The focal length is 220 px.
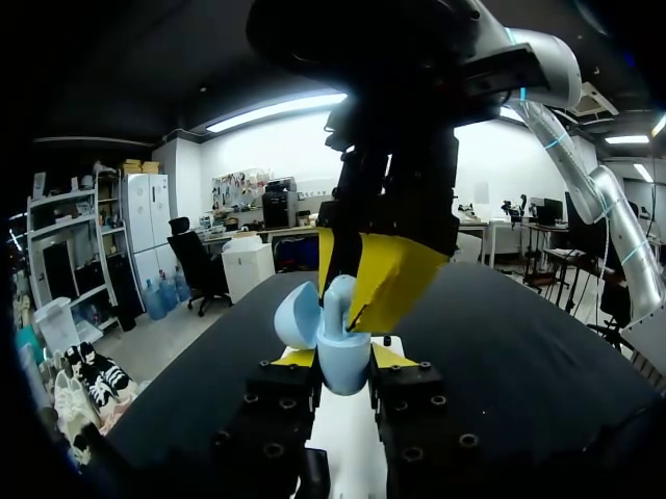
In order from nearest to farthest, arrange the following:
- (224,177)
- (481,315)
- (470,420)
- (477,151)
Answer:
(470,420) < (481,315) < (477,151) < (224,177)

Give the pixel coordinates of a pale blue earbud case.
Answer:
(343, 364)

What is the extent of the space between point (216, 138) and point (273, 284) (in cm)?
384.2

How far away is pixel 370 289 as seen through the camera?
0.066 m

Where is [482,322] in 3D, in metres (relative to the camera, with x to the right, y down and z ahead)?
(0.225, 0.103, 0.310)

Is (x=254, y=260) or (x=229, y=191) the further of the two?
(x=229, y=191)

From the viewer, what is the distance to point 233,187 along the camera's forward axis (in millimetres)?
3020

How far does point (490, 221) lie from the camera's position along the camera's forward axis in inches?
90.54

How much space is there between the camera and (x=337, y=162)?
289.9cm

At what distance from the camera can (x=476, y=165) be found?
2.670 m

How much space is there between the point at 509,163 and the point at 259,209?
13.223ft

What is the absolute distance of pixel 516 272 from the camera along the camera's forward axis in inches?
99.72

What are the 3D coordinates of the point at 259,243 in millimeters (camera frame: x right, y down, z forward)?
(-929, -189, 2168)

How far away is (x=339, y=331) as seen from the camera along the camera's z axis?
8.7 centimetres

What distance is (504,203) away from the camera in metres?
2.414

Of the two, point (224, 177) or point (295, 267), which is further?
point (224, 177)

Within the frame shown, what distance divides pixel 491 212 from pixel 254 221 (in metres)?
3.372

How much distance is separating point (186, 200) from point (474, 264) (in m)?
3.847
